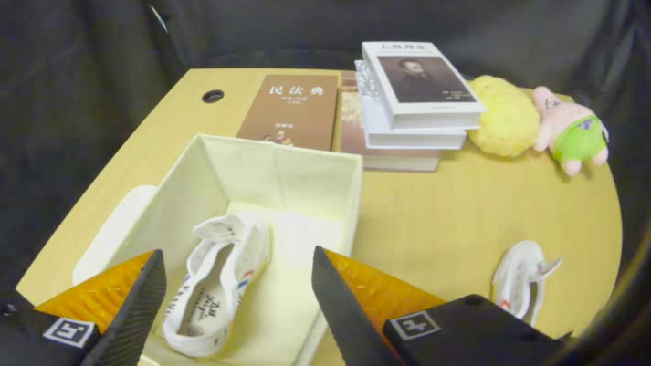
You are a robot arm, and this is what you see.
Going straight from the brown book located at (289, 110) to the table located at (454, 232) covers 38.7 cm.
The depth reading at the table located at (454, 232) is 42.9 cm.
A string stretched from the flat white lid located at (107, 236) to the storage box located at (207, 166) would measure 26.2 cm.
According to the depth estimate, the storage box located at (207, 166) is 34.5 cm from the camera.
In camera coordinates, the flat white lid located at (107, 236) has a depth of 40.2 cm.
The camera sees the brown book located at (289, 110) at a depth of 55.5 cm.
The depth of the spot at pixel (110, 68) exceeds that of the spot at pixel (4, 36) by 38.5 cm.
